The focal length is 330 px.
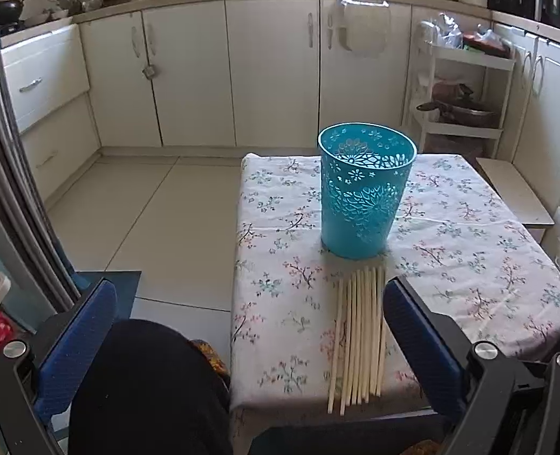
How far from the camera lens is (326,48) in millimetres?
1152

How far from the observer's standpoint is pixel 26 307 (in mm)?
447

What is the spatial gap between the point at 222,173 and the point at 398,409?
1255 mm

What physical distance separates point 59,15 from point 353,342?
200.5cm

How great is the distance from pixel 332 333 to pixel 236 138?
1.231m

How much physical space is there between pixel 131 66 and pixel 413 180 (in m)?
1.257

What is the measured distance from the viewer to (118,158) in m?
1.551

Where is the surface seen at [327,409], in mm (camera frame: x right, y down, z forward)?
(54, 194, 312)

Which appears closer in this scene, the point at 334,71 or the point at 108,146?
the point at 334,71

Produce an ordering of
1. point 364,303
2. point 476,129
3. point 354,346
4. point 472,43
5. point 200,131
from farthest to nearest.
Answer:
point 200,131, point 476,129, point 472,43, point 364,303, point 354,346

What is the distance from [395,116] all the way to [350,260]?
1.061m

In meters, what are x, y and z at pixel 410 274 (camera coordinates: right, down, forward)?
(0.184, 0.069, 0.443)

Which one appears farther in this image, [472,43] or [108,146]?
[108,146]

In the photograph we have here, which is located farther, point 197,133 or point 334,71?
point 197,133

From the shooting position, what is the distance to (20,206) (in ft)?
1.289

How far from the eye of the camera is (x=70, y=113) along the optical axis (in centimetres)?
122.0

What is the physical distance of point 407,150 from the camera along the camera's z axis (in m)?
0.418

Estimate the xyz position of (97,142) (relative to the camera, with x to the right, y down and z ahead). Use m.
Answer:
(-0.937, -0.422, 1.491)

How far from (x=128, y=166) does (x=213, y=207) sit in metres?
0.581

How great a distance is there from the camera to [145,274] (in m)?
0.997

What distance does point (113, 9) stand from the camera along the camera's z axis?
1.056 metres

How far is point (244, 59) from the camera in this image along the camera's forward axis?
3.959 ft

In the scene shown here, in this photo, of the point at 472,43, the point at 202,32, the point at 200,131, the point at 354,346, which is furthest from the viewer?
the point at 200,131
